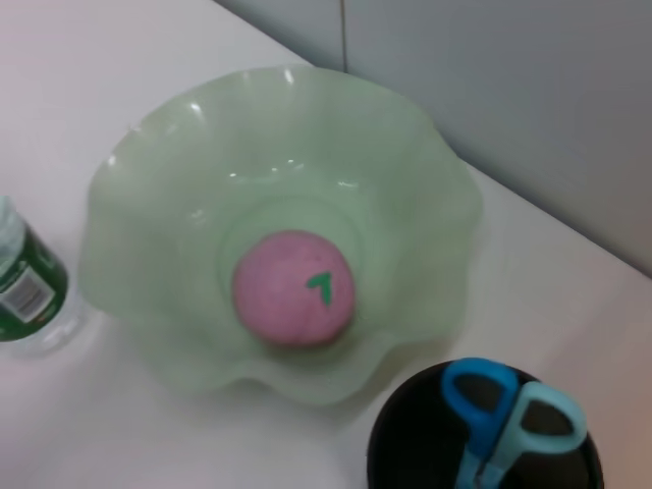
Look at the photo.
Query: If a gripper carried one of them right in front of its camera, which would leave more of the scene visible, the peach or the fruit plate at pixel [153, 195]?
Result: The peach
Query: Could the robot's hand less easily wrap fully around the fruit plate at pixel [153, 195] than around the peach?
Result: Yes
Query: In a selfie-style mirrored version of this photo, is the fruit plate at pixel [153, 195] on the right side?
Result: Yes
